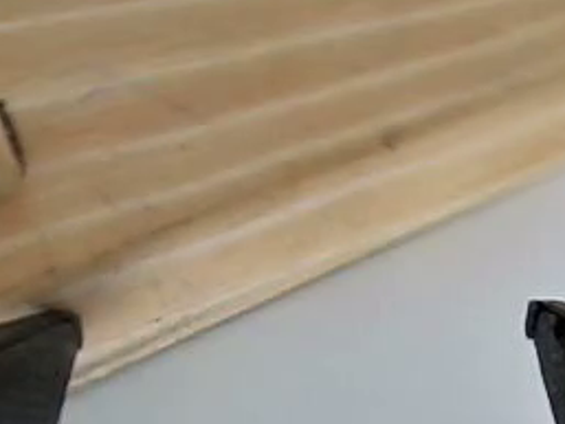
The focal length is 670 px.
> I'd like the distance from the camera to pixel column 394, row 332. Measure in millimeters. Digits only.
116
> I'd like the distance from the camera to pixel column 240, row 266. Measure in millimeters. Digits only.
113
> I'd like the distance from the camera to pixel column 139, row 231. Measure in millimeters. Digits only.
107
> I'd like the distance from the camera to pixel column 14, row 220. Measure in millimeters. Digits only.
107
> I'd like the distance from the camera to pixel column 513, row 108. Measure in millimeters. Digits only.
125
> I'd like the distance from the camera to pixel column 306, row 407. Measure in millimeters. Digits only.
107
